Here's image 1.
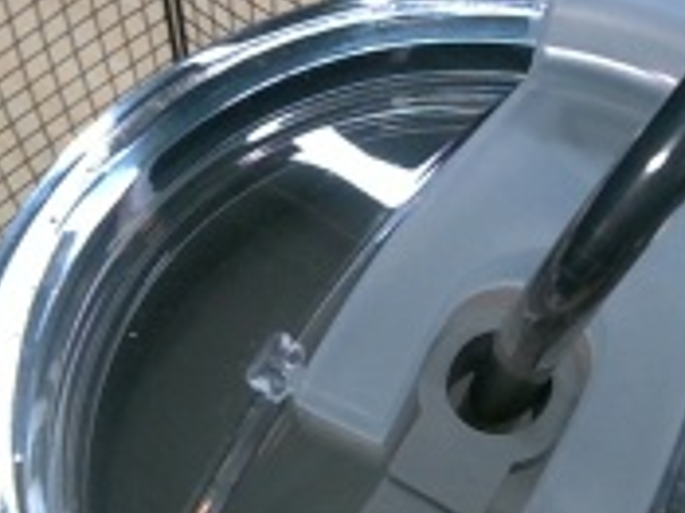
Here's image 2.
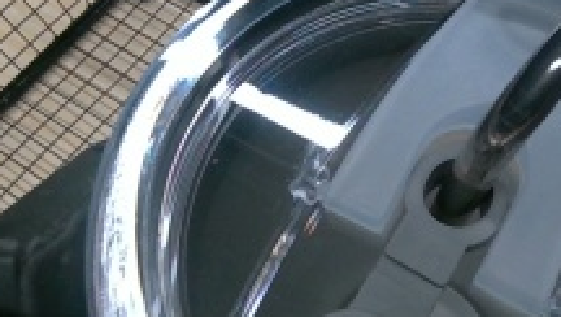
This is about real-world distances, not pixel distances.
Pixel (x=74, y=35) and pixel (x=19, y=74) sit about 0.034 m from each other.
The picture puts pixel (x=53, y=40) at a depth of 0.341 m.
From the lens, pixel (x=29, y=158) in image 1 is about 0.431 m away.
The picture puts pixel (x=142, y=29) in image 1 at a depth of 0.485 m.
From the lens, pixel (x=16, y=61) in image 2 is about 0.338 m away.
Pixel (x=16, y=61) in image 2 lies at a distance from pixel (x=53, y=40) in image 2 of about 0.021 m.
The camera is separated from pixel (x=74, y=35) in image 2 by 0.334 m.
